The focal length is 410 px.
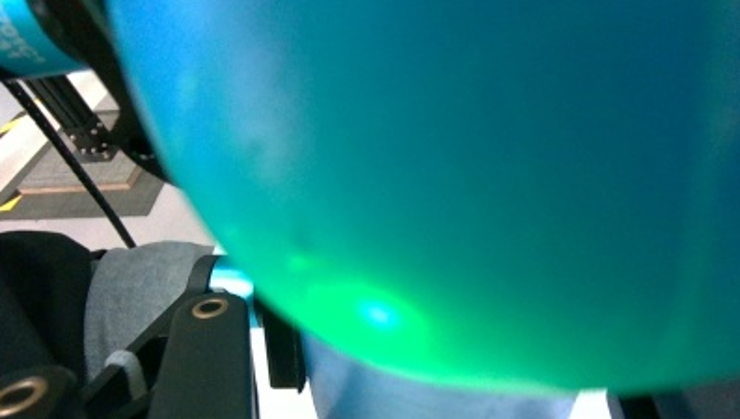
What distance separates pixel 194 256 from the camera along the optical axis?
1.235ft

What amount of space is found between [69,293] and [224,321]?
0.317 meters

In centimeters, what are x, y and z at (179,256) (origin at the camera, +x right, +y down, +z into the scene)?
(-17.6, 4.3, 37.3)

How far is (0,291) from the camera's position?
0.255 m

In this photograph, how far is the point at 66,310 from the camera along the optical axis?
0.295m

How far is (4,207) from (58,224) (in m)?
0.281

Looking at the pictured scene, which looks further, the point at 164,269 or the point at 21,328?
the point at 164,269

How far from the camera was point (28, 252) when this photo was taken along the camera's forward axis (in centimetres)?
31.8

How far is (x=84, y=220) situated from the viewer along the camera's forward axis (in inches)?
57.16

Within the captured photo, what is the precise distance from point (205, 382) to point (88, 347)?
30.4 centimetres

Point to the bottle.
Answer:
(459, 174)

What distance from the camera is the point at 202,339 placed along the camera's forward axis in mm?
67

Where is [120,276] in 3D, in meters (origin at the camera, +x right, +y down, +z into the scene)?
(-0.210, 0.056, 0.339)

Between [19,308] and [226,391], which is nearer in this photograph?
[226,391]

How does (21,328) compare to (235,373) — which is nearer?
(235,373)

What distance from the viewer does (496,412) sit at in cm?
7.3

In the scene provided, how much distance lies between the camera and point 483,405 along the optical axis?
7.2 cm
